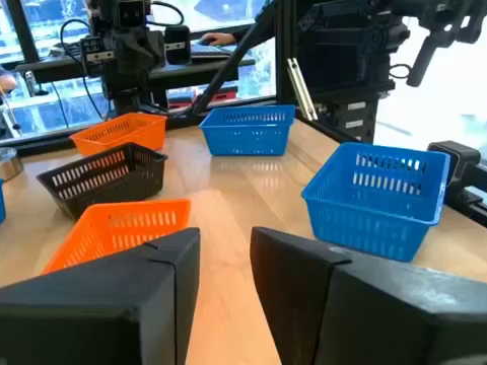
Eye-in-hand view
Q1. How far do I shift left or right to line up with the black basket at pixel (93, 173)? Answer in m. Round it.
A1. Approximately 0.17 m left.

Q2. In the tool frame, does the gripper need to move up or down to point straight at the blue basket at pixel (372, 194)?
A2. Move the gripper down.

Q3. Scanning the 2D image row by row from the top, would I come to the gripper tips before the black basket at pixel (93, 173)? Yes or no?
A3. No.

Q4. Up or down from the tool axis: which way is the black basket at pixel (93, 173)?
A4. Go down.

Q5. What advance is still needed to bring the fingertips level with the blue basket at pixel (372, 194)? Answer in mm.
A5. It's 292 mm.

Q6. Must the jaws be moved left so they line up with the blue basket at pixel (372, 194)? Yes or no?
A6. no

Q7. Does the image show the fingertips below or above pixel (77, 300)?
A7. The fingertips appear above pixel (77, 300) in the image.

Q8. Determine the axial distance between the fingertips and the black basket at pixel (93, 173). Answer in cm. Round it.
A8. About 39 cm, forward only.

